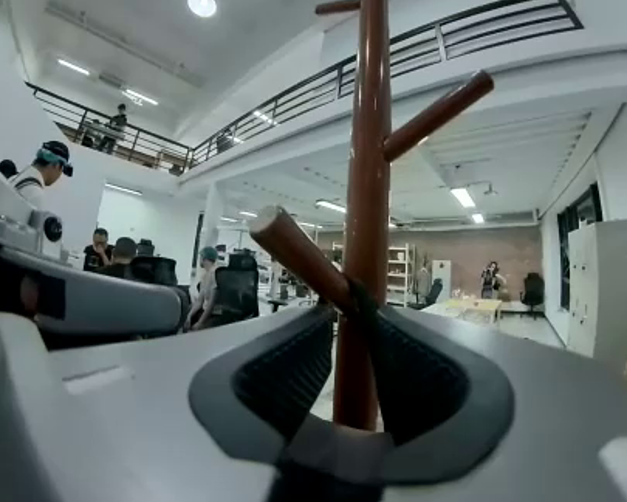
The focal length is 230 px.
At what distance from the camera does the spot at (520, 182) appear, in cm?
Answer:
Approximately 281.0 cm.
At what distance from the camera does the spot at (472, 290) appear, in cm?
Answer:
Approximately 538.8 cm.
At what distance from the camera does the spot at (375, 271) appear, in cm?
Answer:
Approximately 15.3 cm.
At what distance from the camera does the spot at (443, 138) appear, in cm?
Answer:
Approximately 209.1 cm.
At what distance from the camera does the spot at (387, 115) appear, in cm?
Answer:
Approximately 15.8 cm.
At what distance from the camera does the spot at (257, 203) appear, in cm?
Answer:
Approximately 630.2 cm.
